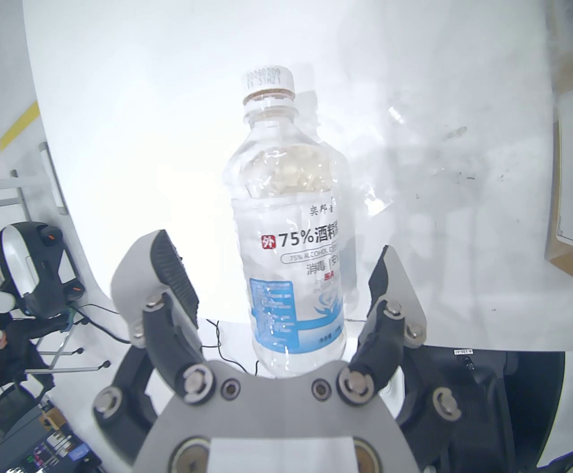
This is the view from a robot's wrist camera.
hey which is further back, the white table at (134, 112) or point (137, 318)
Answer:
the white table at (134, 112)
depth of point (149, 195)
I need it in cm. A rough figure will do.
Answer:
22 centimeters
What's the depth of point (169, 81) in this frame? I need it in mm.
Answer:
172 millimeters
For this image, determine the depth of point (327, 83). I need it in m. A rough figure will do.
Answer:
0.13 meters
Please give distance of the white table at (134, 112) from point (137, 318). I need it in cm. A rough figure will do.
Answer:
21 centimeters
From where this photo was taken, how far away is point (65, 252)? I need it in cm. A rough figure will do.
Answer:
148 centimeters
